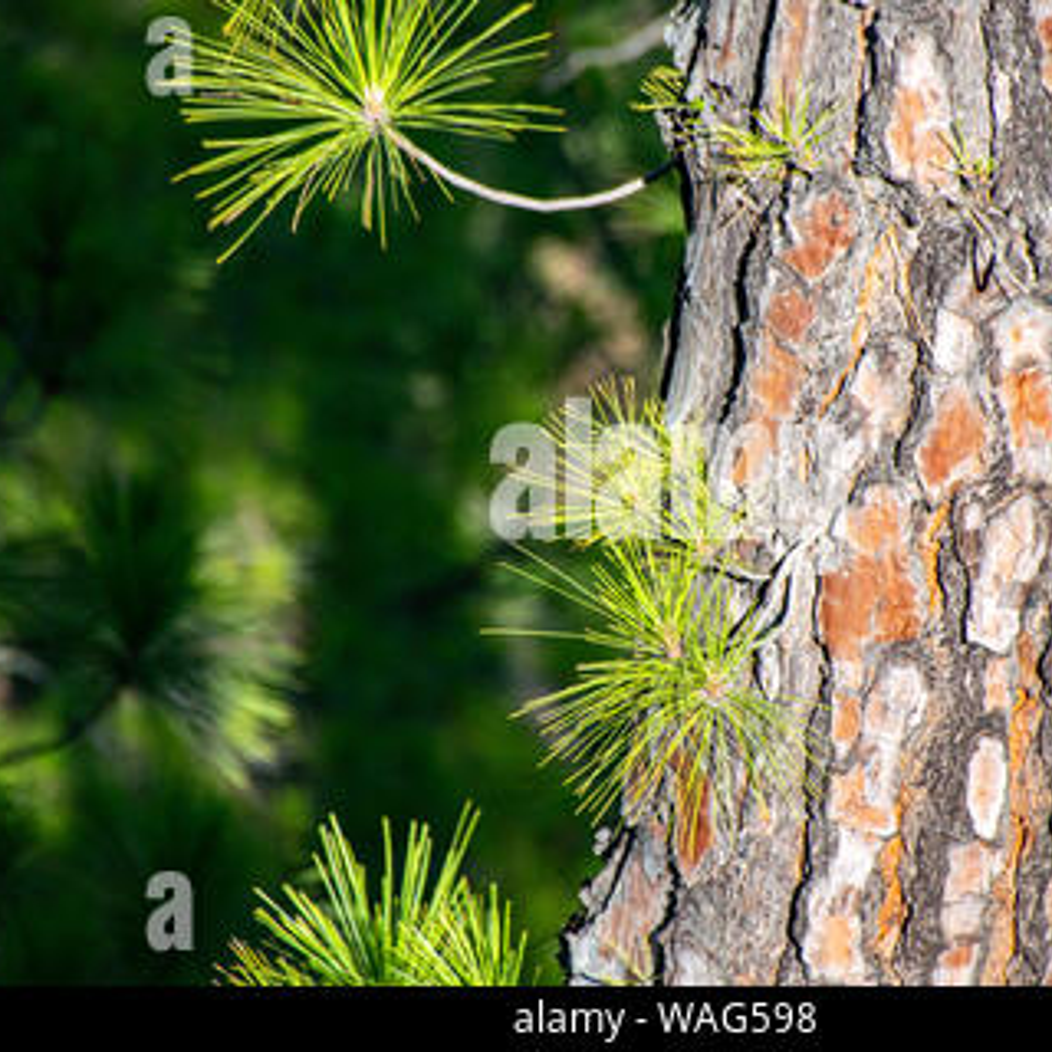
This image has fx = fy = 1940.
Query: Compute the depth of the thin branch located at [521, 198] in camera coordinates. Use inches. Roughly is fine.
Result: It's roughly 39 in from the lens.
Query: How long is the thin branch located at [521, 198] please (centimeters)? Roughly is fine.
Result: close to 14 cm
